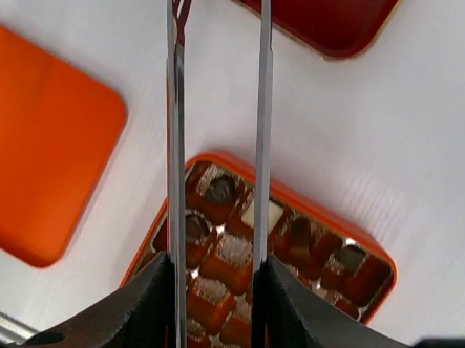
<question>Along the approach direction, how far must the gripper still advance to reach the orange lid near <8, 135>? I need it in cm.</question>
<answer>Approx. 21 centimetres.</answer>
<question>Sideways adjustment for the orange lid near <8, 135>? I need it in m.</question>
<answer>For the orange lid near <8, 135>: 0.20 metres left.</answer>
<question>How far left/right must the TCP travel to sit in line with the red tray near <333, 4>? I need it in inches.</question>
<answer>Probably 3 inches right.</answer>
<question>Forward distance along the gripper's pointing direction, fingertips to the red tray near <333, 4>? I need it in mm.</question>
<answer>About 248 millimetres along the axis.</answer>
